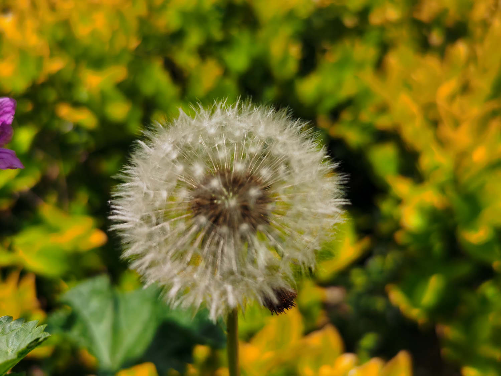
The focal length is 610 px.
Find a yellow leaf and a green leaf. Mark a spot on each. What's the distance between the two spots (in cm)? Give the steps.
Yellow leaf: pixel (76, 115), depth: about 19.7 cm
Green leaf: pixel (129, 325), depth: about 16.1 cm
Difference across the image: about 6.5 cm
Depth difference = 19.7 - 16.1 = 3.6 cm
Straight-line distance = sqrt(difference across the image^2 + depth difference^2) = sqrt(6.5^2 + 3.6^2) = 7.4 cm
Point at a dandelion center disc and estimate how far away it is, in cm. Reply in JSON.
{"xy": [232, 201], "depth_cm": 11.6}
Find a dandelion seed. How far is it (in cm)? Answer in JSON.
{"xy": [226, 206], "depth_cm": 11.6}
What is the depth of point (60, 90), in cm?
20.2
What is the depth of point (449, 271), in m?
0.19
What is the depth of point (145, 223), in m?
0.12
